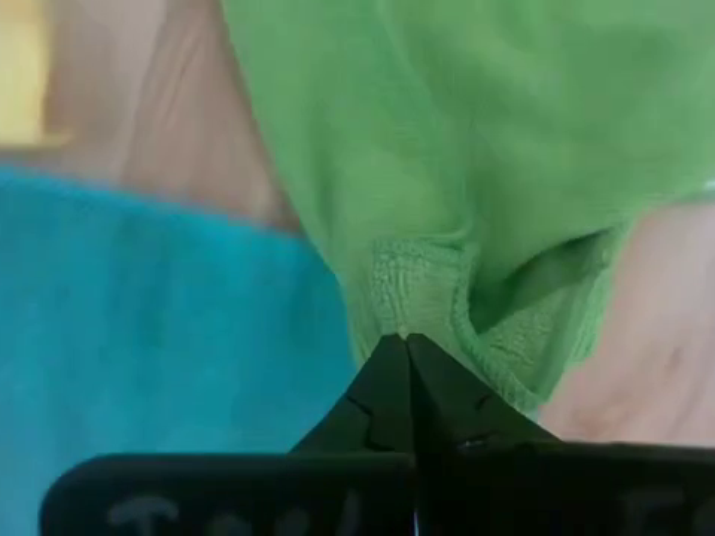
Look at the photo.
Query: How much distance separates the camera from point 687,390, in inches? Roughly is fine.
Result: 8 in
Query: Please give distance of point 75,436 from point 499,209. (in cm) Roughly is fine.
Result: 15 cm
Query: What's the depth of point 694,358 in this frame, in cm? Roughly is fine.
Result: 20 cm
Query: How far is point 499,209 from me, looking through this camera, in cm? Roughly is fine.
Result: 16 cm
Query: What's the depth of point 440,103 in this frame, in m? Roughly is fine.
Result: 0.15 m
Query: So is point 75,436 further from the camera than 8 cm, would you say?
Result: Yes
